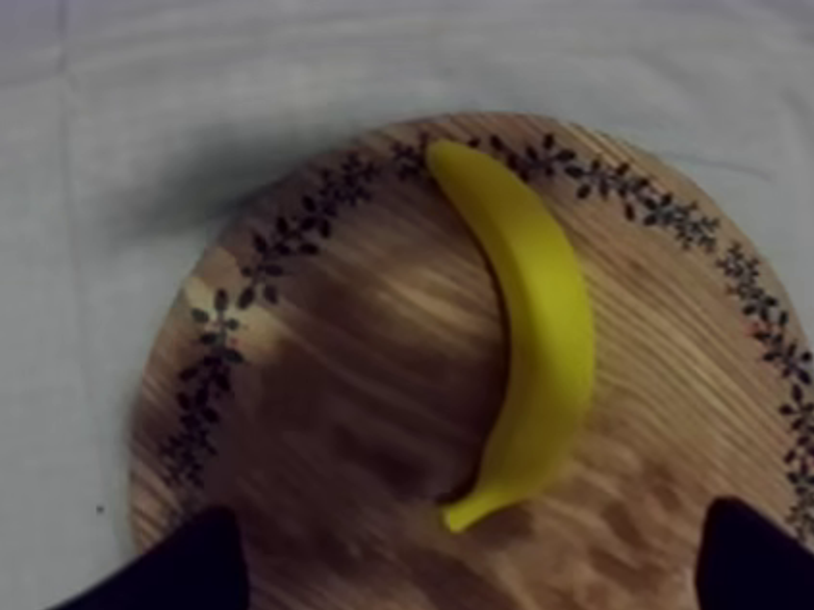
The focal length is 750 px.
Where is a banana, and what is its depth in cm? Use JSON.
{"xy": [537, 328], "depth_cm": 27.7}
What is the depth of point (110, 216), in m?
0.26
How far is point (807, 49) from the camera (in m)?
0.35
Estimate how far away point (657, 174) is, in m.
0.32
